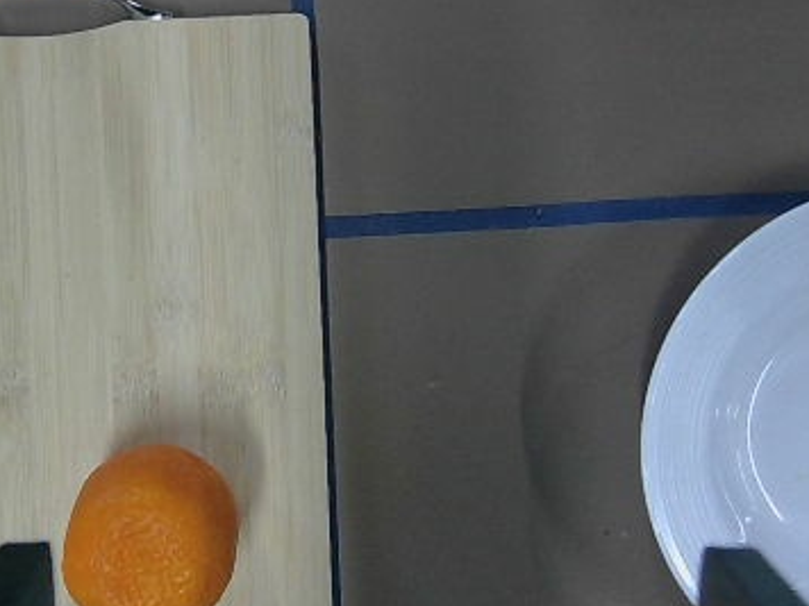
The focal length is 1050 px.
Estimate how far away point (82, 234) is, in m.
0.47
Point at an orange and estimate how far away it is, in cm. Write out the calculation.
Location: (151, 534)
Edges: (68, 526), (237, 550)
Size in pixels = √((237 - 68)² + (550 - 526)²) = 171 px
True size ≈ 6.8 cm
Depth = focal length × true size / size in pixels = 1050 × 6.8 / 171 = 41.8 cm
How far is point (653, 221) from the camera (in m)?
0.47
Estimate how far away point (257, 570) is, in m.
0.47
